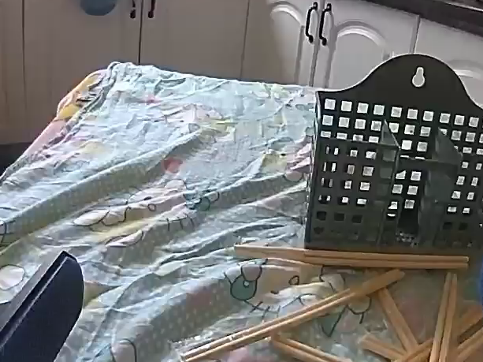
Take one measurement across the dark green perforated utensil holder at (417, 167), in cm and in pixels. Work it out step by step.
Physical size ~ 17.0 cm
Edges: (405, 253), (434, 57)
Size in the image = sqrt((434 - 405)**2 + (253 - 57)**2) = 198 px
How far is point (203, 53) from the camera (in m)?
1.784
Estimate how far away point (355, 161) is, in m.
0.360
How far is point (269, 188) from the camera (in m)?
0.492
